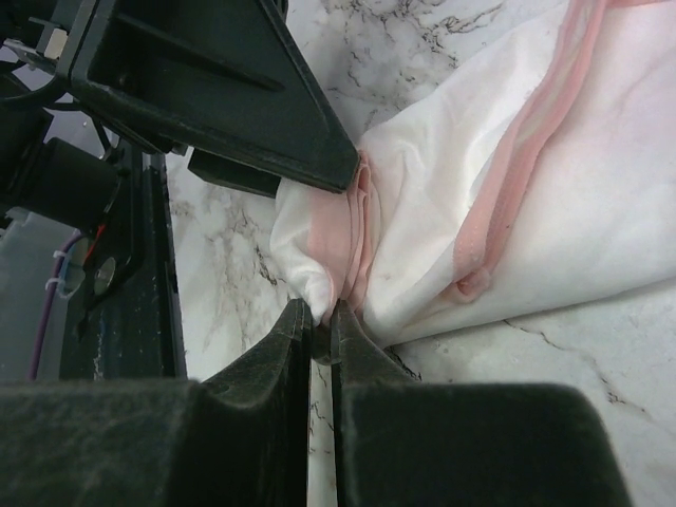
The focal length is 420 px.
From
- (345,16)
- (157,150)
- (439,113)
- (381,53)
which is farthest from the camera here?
(345,16)

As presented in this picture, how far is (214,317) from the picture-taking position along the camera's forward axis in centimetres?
21.3

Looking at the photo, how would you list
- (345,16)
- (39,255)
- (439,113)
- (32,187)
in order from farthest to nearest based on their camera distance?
1. (39,255)
2. (32,187)
3. (345,16)
4. (439,113)

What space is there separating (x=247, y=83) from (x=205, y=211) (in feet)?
0.486

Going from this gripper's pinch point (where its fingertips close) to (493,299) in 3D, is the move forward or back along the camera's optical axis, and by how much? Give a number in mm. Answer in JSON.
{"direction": "back", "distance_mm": 34}

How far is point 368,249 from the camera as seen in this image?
141 mm

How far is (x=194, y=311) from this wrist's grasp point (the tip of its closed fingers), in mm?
109

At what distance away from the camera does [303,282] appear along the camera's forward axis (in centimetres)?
13.7

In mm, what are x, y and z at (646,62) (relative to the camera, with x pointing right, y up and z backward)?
(82, 52, -110)

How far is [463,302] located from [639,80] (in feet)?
0.249

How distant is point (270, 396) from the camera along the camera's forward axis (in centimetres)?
7.1

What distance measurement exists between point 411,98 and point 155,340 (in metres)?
0.196

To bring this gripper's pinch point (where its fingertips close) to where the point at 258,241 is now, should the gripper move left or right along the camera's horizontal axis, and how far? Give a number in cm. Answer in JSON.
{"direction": "left", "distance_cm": 3.7}

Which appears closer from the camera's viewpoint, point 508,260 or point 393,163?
point 508,260

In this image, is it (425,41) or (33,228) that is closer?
(425,41)

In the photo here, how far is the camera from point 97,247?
0.343 metres

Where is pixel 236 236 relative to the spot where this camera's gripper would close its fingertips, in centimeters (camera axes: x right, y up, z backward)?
(-5.2, 3.1, -7.9)

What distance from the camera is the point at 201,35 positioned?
5.00 inches

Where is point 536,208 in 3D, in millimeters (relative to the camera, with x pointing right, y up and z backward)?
(53, 13, -111)

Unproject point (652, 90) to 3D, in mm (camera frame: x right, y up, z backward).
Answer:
(81, 44, -107)

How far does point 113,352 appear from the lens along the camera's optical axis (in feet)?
0.892

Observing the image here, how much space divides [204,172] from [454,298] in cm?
12.1

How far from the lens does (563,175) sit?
111mm

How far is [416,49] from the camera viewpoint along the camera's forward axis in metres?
0.187

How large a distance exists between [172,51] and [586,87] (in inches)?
4.77

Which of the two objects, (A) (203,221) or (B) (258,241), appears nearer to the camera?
(B) (258,241)
